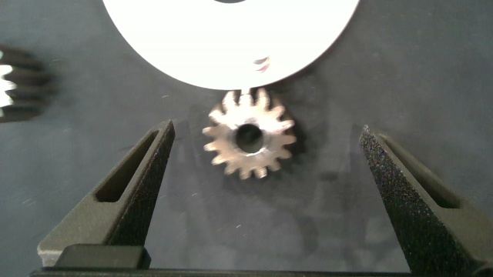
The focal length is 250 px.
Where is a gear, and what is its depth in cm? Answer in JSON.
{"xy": [239, 142], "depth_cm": 13.8}
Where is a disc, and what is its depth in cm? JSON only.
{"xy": [226, 45], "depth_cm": 12.7}
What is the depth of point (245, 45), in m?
0.126
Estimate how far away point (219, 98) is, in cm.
13.9
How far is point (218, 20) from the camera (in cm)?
12.5
